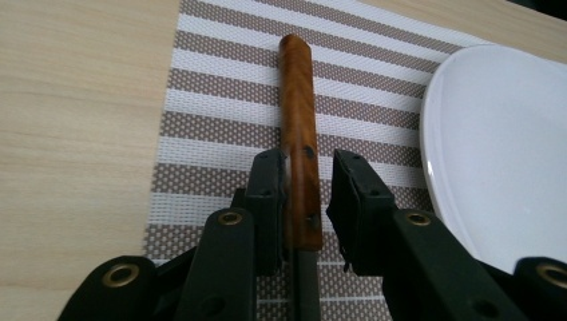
Would you mind estimating how wide the wooden handle is?
12 mm
Which one is more distant from the lens: the wooden handle or the plate?
Options: the wooden handle | the plate
the plate
